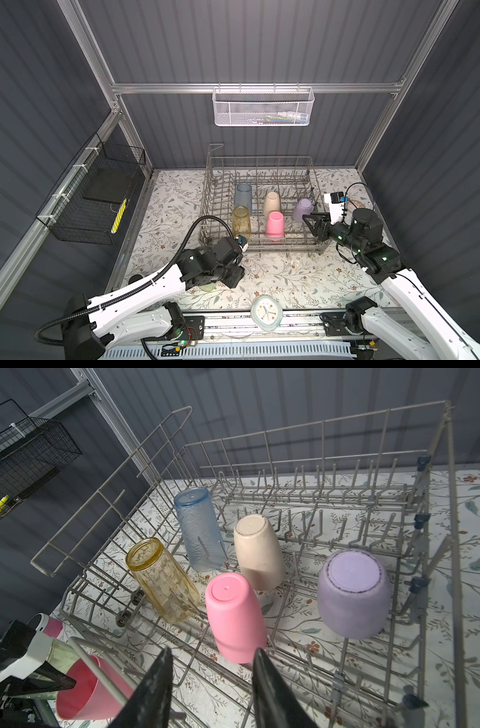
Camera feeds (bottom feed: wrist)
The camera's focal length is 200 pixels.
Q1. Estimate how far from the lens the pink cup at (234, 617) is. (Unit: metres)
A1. 0.246 m

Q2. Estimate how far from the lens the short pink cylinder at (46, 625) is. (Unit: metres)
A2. 0.465 m

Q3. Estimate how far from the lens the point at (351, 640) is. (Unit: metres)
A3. 0.319 m

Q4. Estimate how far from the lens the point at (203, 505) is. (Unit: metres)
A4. 0.340 m

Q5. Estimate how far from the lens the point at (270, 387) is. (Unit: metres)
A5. 0.469 m

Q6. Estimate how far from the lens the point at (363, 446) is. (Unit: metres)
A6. 0.501 m

